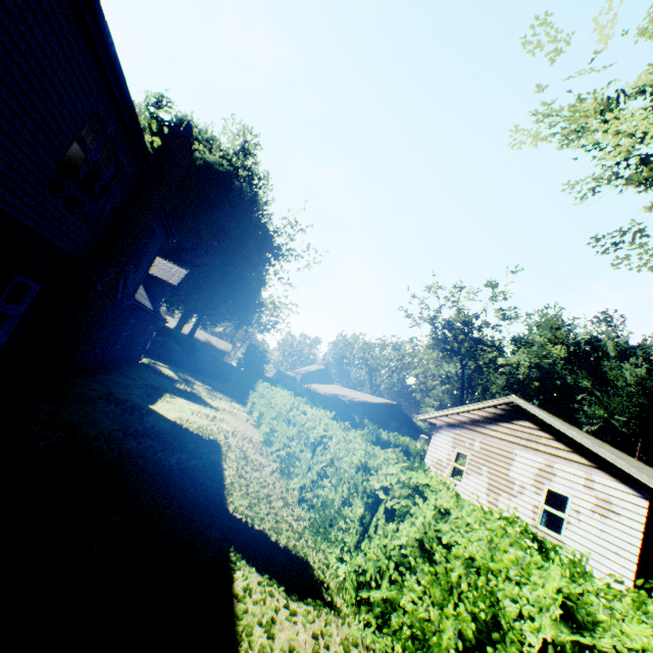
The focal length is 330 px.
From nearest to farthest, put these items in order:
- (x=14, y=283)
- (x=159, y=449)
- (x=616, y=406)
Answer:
1. (x=14, y=283)
2. (x=159, y=449)
3. (x=616, y=406)

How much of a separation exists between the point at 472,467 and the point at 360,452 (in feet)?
36.0

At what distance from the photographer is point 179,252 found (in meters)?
49.2

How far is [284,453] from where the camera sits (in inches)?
468

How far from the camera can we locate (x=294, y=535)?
7027mm

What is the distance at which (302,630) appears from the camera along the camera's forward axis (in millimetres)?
4441

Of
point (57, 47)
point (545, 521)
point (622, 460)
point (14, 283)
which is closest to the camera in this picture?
point (57, 47)

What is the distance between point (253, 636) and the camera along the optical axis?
13.1ft

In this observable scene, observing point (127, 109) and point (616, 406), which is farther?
point (616, 406)

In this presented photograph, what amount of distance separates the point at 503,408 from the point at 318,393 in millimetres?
36697

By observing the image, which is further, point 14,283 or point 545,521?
point 545,521

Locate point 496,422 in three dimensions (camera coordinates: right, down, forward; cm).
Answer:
(833, 473, 1602)

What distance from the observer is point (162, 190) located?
34.2 feet

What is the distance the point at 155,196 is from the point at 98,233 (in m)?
2.03

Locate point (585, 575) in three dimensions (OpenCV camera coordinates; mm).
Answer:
(3444, 3322, 4348)

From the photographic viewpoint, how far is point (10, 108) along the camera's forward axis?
493 centimetres

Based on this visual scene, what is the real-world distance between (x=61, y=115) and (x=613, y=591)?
1087cm

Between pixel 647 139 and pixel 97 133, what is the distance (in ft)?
37.2

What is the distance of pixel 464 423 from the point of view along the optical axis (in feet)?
58.2

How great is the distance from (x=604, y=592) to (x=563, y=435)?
1102cm

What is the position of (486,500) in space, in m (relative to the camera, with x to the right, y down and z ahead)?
(7.19, 7.83, 14.70)

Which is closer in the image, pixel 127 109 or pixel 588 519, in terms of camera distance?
pixel 127 109

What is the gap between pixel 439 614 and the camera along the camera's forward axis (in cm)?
423
